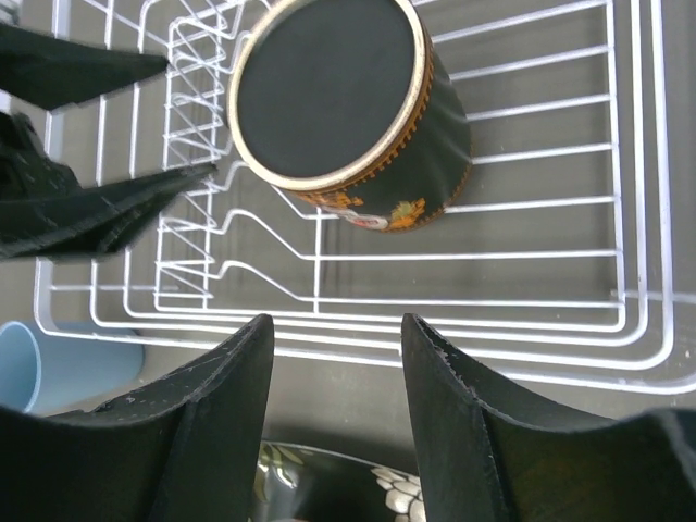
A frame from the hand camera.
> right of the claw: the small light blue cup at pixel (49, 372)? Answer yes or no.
No
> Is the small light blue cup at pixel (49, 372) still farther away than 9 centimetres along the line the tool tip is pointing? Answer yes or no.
No
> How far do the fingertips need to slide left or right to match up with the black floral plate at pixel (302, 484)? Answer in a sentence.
The side-to-side move that centers the gripper on the black floral plate at pixel (302, 484) is 3.0 centimetres left.
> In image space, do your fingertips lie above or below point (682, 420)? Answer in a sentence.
In the image, the fingertips are above point (682, 420).
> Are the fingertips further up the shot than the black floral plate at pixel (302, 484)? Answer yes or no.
Yes.
